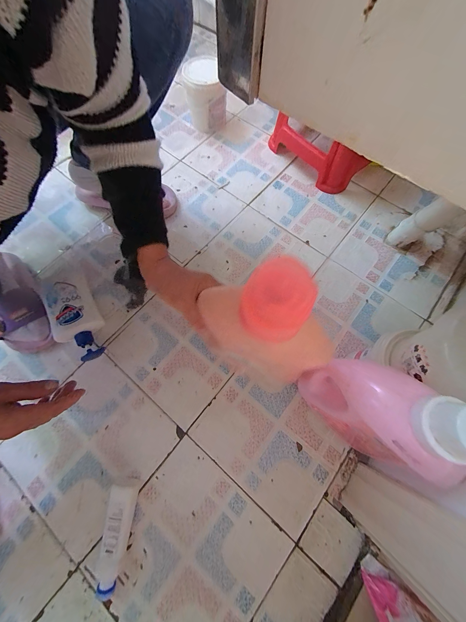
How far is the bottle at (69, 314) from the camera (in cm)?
46.7
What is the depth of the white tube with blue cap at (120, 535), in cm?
36.2
